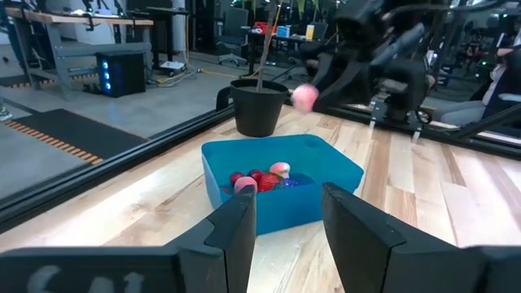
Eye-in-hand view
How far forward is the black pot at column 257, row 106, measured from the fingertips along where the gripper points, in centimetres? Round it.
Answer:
42 centimetres
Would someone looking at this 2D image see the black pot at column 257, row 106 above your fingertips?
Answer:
yes
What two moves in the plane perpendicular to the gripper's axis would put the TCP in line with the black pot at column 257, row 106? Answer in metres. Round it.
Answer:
0.02 metres to the left, 0.04 metres down
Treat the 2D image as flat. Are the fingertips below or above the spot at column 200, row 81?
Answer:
below
